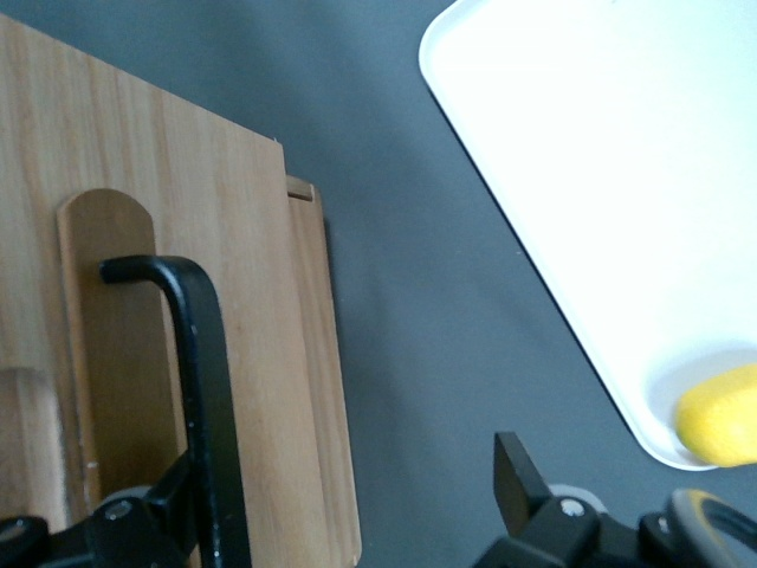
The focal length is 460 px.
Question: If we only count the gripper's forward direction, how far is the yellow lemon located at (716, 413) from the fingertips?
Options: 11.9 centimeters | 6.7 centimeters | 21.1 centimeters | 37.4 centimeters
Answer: 11.9 centimeters

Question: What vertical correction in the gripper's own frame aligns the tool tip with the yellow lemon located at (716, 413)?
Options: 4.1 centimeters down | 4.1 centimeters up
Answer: 4.1 centimeters down

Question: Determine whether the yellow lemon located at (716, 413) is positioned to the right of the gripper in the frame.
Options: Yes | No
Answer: Yes

